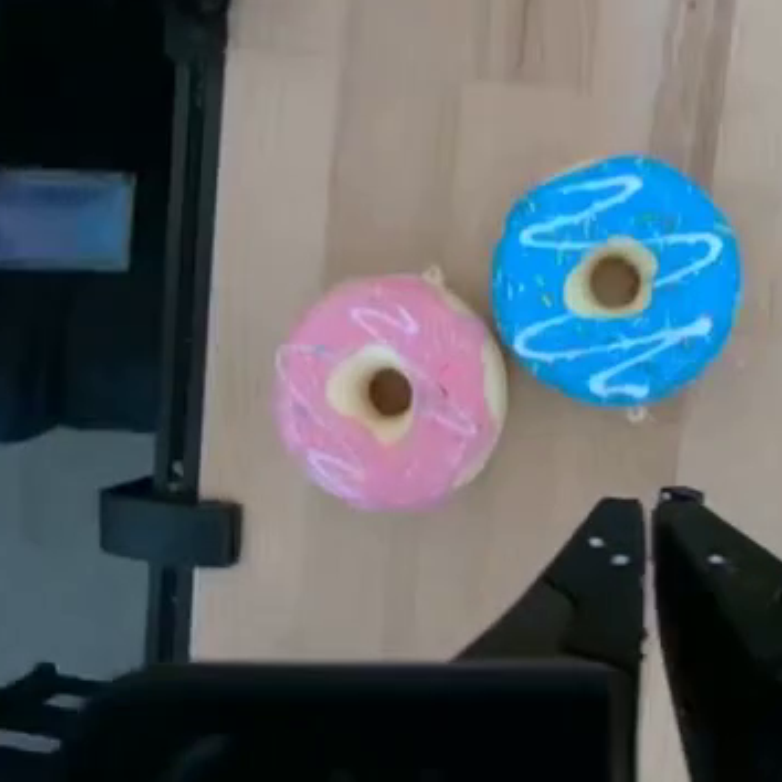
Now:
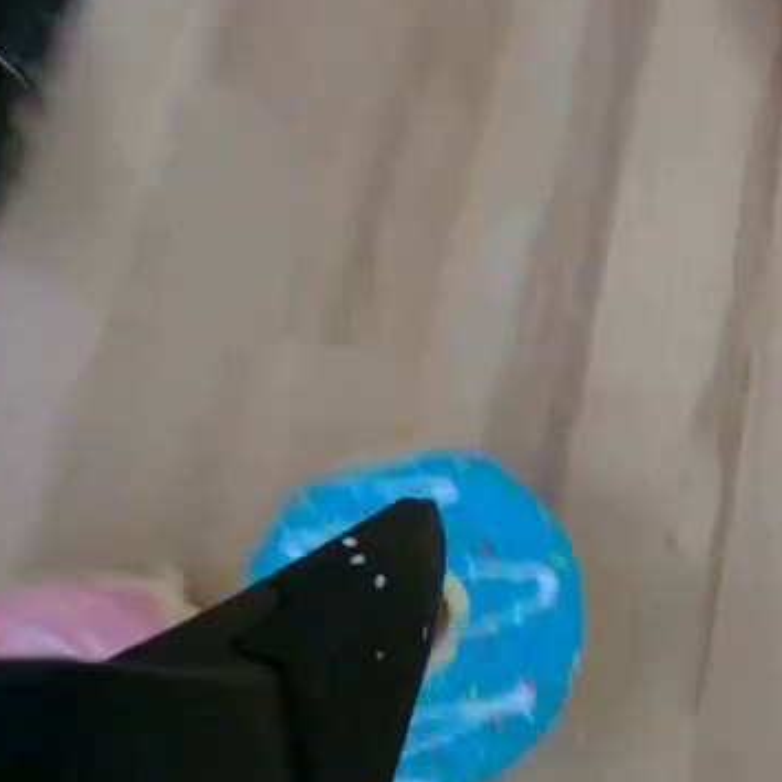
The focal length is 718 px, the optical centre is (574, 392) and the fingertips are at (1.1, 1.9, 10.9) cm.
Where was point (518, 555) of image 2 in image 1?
[690, 228]
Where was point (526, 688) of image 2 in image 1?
[704, 319]
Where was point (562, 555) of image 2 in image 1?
[722, 224]
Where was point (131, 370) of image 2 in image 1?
[366, 119]
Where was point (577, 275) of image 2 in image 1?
out of view
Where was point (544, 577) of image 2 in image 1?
[712, 240]
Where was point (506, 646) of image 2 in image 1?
[688, 290]
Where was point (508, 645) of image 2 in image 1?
[689, 290]
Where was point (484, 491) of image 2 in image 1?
[663, 183]
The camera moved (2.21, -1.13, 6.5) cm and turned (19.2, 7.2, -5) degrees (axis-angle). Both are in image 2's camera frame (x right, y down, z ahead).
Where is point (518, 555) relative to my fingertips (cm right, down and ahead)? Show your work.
Same point in image 1: (690, 228)
Lens distortion: small
Corrected for the turn = (690, 228) rotated by (-19.2, -7.2, 5) degrees = (600, 479)
Shift in x = 600 - 518 = 82 px
Pixels from centre = 600 - 574 = 26 px
Depth = (focal length × move right - pixels from centre × move ahead) / shift = (718 × 2.21 - 26 × 6.5) / 82 = (1586.78 - 169) / 82 = 1417.78 / 82 = 17.3 cm
Right of the camera = (x - centre x) × depth / focal length = (518 - 574) × 17.3 / 718 = -1.3 cm
Down from the camera = (y - centre y) × depth / focal length = (555 - 392) × 17.3 / 718 = 3.9 cm
From the fingertips = (right, down, depth) - fingertips = (-1.3, 3.9, 17.3) - (1.1, 1.9, 10.9) = (-2.4, 2.0, 6.4) cm
Between the fingers? no
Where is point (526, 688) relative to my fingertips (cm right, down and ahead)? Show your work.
Same point in image 1: (704, 319)
Lens distortion: small
Corrected for the turn = (704, 319) rotated by (-19.2, -7.2, 5) degrees = (609, 570)
Shift in y = 570 - 688 = -118 px
Pixels from centre = 570 - 392 = 178 px
Depth = (focal length × move down - pixels from centre × move ahead) / shift = (718 × (-1.13) - 178 × 6.5) / (-118) = (-811.34 - 1157) / (-118) = -1968.34 / (-118) = 16.7 cm
Right of the camera = (x - centre x) × depth / focal length = (526 - 574) × 16.7 / 718 = -1.1 cm
Down from the camera = (y - centre y) × depth / focal length = (688 - 392) × 16.7 / 718 = 6.9 cm
From the fingertips = (right, down, depth) - fingertips = (-1.1, 6.9, 16.7) - (1.1, 1.9, 10.9) = (-2.2, 5.0, 5.8) cm
Between the fingers? no
